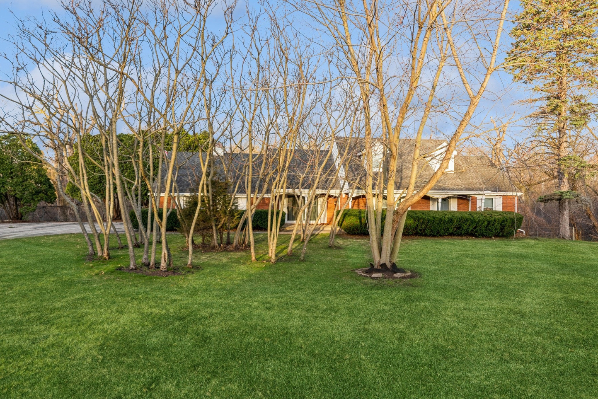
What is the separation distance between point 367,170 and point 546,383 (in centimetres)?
487

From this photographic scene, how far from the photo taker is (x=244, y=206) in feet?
70.7

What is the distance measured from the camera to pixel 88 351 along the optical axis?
13.2 feet

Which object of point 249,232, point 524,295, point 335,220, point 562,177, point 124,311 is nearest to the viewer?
point 124,311

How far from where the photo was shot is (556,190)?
1641cm

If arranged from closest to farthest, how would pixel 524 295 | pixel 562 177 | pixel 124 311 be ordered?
pixel 124 311 → pixel 524 295 → pixel 562 177

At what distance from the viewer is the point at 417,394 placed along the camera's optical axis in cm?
321

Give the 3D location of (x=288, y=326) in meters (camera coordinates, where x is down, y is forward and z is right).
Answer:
(1.63, 4.82, -0.14)

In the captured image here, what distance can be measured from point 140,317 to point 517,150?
5.92 meters

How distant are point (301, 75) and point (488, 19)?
4.21 metres

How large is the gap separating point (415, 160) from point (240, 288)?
395cm

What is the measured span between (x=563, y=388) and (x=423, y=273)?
15.7ft

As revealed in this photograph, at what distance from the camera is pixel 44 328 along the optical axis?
4600 mm

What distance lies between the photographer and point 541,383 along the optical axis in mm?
3377

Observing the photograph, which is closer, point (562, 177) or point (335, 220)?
point (335, 220)

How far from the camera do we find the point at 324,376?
353cm

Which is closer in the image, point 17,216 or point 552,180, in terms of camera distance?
point 552,180

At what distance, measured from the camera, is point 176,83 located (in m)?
7.64

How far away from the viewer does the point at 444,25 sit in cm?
609

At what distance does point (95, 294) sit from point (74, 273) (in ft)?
6.53

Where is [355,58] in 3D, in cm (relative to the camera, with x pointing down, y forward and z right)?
(-267, 709, 107)

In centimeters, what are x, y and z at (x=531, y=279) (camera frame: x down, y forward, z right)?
(163, 766, 476)

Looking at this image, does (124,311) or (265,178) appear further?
(265,178)
